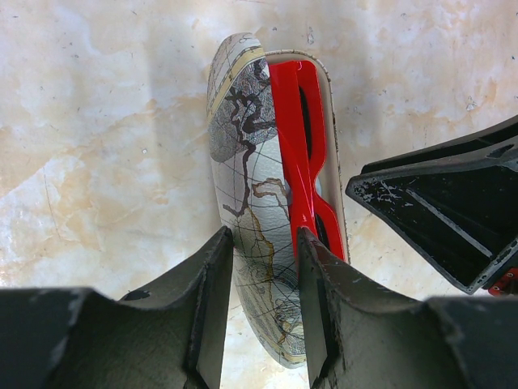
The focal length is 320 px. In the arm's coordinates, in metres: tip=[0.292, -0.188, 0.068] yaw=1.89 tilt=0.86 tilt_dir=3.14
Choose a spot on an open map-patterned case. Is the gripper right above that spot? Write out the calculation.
Open map-patterned case: pixel (247, 186)
Where the gripper would land: (265, 235)
Error right in the image: about -0.013 m
Error up in the image: about 0.024 m
Image right, in the arm's axes = (cos(yaw), sin(yaw)) = (cos(1.89), sin(1.89)) = (-0.314, 0.949)
Image up, in the arm's axes = (-sin(yaw), cos(yaw)) = (-0.949, -0.314)
Move = error right * image right + error up * image up = -0.013 * (-0.314, 0.949) + 0.024 * (-0.949, -0.314) = (-0.019, -0.020) m
Goal = tip + move = (0.292, -0.188) + (-0.019, -0.020) = (0.273, -0.208) m
Length of the move = sqrt((-0.019)^2 + (-0.020)^2) = 0.028 m
Lined up (within 0.02 m)? 0.028 >= 0.02, so no
